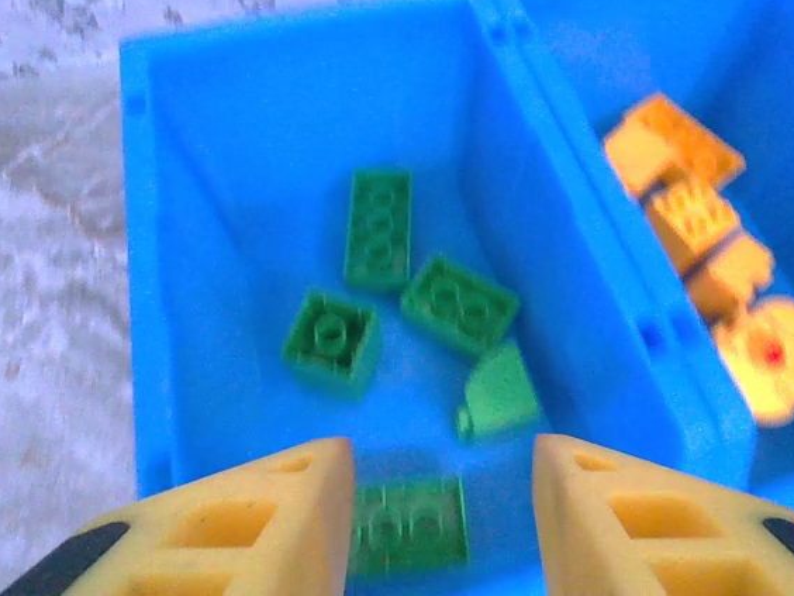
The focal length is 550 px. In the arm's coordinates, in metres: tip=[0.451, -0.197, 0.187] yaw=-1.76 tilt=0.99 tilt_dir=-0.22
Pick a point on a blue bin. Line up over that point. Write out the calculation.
Blue bin: at (486, 88)
Where the gripper would land: (424, 535)
Gap right in the picture ~ 0.024 m
Gap up in the picture ~ 0.171 m
Picture right, in the arm's axes = (cos(yaw), sin(yaw)) = (cos(-1.76), sin(-1.76)) = (-0.188, -0.982)
Picture up, in the arm's axes = (-sin(yaw), cos(yaw)) = (0.982, -0.188)
Move = gap right * picture right + gap up * picture up = 0.024 * (-0.188, -0.982) + 0.171 * (0.982, -0.188) = (0.163, -0.056) m
New position = tip + move = (0.451, -0.197) + (0.163, -0.056) = (0.614, -0.253) m
Length of the move = sqrt(0.163**2 + (-0.056)**2) = 0.172 m
Lined up before the move (within 0.02 m)? 0.172 >= 0.02, so no
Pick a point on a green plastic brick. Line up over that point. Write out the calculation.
Green plastic brick: at (468, 310)
Where the gripper would land: (424, 535)
Gap right in the picture ~ 0.020 m
Gap up in the picture ~ 0.098 m
Picture right, in the arm's axes = (cos(yaw), sin(yaw)) = (cos(-1.76), sin(-1.76)) = (-0.188, -0.982)
Picture up, in the arm's axes = (-sin(yaw), cos(yaw)) = (0.982, -0.188)
Move = gap right * picture right + gap up * picture up = 0.020 * (-0.188, -0.982) + 0.098 * (0.982, -0.188) = (0.092, -0.038) m
New position = tip + move = (0.451, -0.197) + (0.092, -0.038) = (0.543, -0.235) m
Length of the move = sqrt(0.092**2 + (-0.038)**2) = 0.100 m
Lined up before the move (within 0.02 m)? 0.100 >= 0.02, so no
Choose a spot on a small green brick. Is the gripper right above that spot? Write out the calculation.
Small green brick: at (501, 405)
Where the gripper would land: (424, 535)
Gap right in the picture ~ 0.032 m
Gap up in the picture ~ 0.048 m
Picture right, in the arm's axes = (cos(yaw), sin(yaw)) = (cos(-1.76), sin(-1.76)) = (-0.188, -0.982)
Picture up, in the arm's axes = (-sin(yaw), cos(yaw)) = (0.982, -0.188)
Move = gap right * picture right + gap up * picture up = 0.032 * (-0.188, -0.982) + 0.048 * (0.982, -0.188) = (0.041, -0.040) m
New position = tip + move = (0.451, -0.197) + (0.041, -0.040) = (0.492, -0.237) m
Length of the move = sqrt(0.041**2 + (-0.040)**2) = 0.057 m
Lined up (within 0.02 m)? 0.057 >= 0.02, so no
